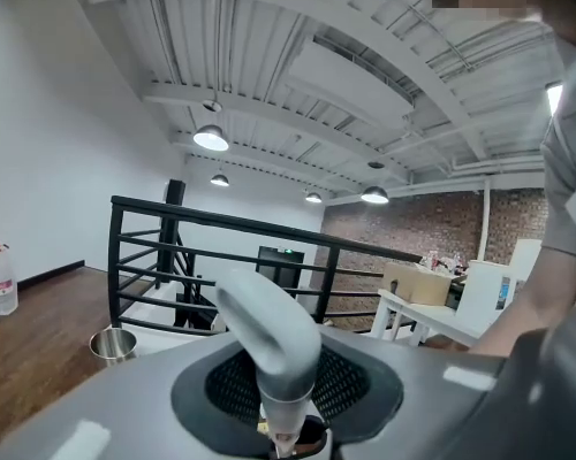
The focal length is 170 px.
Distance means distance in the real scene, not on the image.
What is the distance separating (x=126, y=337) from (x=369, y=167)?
4.996 meters

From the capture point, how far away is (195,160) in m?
5.223

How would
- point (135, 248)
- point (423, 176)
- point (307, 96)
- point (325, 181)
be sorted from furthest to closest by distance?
1. point (325, 181)
2. point (423, 176)
3. point (135, 248)
4. point (307, 96)

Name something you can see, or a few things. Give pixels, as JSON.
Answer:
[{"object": "curved grey plastic grip", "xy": [268, 327]}]

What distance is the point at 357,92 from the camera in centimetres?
163.2

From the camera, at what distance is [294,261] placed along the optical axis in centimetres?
682.1

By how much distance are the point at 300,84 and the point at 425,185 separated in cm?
318.9

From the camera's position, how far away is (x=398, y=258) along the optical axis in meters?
1.399

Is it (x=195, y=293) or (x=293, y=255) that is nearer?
(x=195, y=293)

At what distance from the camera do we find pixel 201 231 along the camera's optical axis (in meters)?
5.416

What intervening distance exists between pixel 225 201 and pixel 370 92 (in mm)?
5125

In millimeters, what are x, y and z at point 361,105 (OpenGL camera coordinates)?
(898, 1522, -1808)

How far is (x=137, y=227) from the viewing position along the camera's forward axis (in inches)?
113.98

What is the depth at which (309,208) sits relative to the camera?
22.048 ft

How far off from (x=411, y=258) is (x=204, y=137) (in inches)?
109.30

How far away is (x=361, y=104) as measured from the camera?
1.794 m

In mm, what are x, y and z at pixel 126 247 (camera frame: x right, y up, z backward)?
(-3050, -301, -2523)

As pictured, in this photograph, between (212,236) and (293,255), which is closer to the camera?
(212,236)
